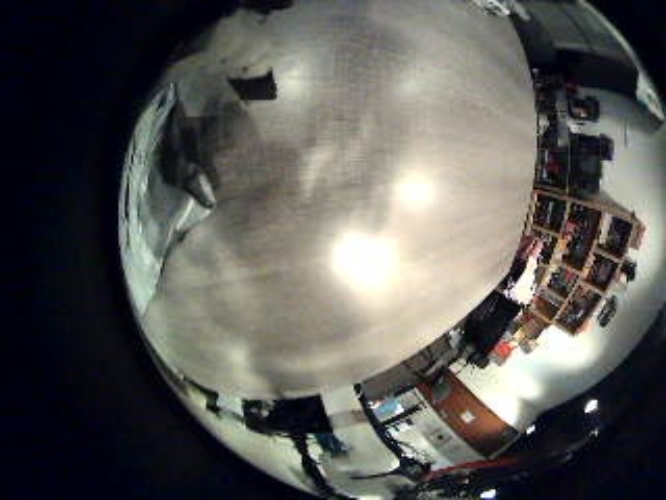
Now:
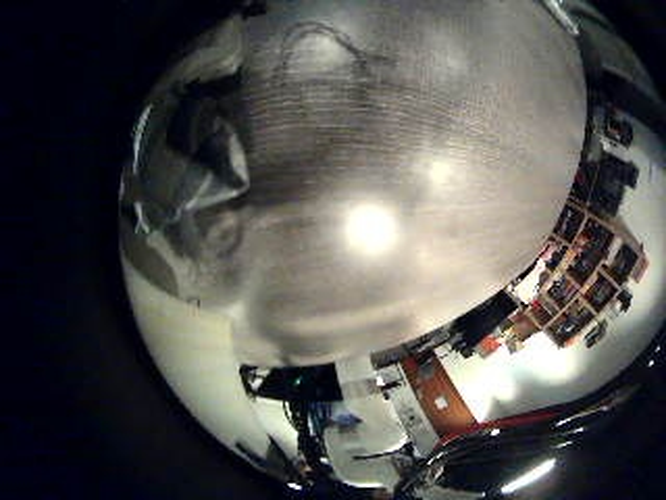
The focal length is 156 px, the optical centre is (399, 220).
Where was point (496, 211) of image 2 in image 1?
[403, 245]
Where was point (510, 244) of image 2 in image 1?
[453, 267]
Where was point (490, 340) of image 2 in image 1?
[502, 346]
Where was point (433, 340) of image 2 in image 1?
[442, 359]
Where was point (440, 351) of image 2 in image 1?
[455, 367]
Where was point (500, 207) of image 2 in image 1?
[408, 240]
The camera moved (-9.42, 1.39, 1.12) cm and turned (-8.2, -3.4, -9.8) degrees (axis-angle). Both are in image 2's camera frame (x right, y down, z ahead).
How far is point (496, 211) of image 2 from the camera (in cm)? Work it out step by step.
In image 1: (403, 245)
Lens distortion: too large to triangulate
Estimated depth ≈ 15.4 cm
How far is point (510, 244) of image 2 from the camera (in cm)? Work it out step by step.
In image 1: (453, 267)
Lens distortion: too large to triangulate
Estimated depth ≈ 21.7 cm
